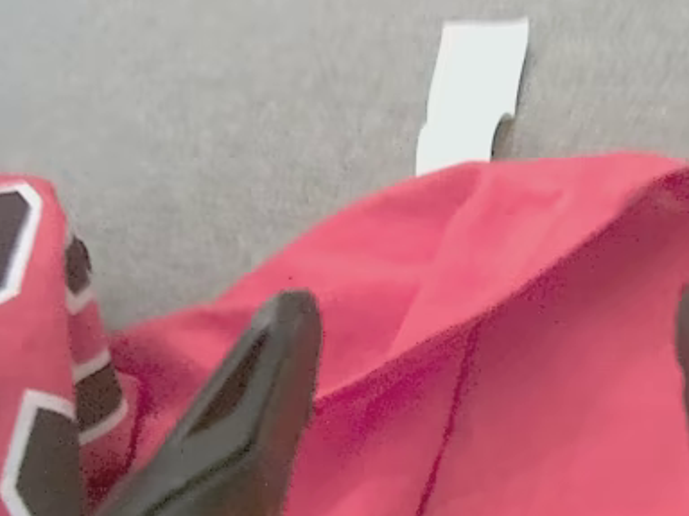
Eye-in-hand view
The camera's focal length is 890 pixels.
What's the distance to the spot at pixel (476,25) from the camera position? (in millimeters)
260 millimeters
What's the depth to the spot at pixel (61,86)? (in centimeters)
34 centimeters
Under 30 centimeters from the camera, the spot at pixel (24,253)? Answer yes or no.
yes
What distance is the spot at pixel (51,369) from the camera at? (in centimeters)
16 centimeters
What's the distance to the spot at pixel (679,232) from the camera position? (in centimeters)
17 centimeters
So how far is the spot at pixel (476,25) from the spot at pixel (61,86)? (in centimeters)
16 centimeters
